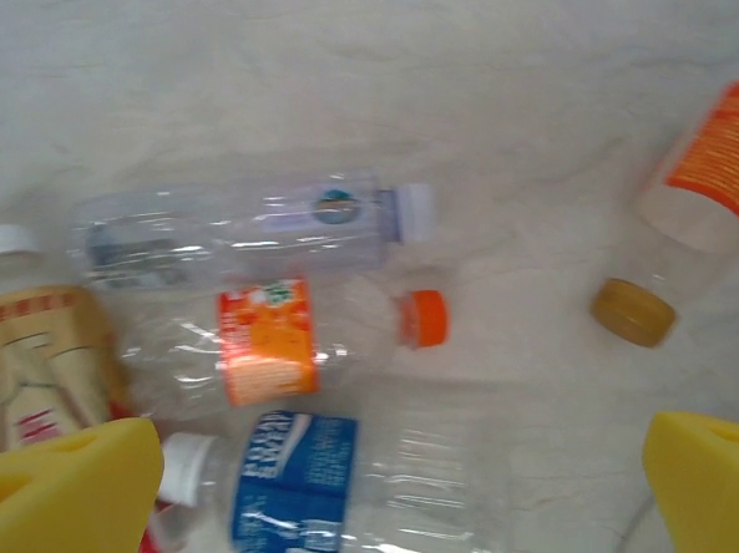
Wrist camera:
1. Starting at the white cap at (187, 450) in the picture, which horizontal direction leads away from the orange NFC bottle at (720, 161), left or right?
left
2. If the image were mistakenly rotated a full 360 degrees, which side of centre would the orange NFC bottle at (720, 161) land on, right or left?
right
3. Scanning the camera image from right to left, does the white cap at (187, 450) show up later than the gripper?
yes
